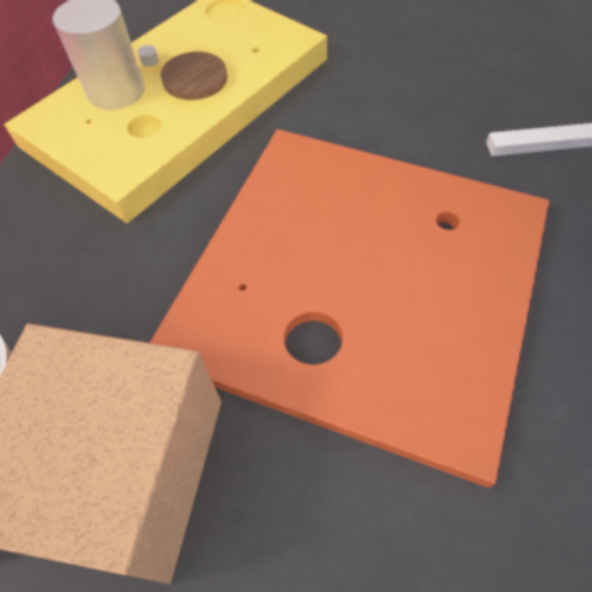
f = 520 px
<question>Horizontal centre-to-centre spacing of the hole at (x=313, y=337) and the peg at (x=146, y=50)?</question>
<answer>~0.24 metres</answer>
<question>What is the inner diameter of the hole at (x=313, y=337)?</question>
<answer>~0.03 metres</answer>
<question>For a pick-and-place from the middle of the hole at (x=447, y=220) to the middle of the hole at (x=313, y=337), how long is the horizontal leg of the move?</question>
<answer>~0.11 metres</answer>
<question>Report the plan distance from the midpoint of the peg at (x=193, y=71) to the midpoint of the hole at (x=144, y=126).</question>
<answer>~0.05 metres</answer>
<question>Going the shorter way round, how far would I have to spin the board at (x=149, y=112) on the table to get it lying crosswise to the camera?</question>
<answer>~51°</answer>
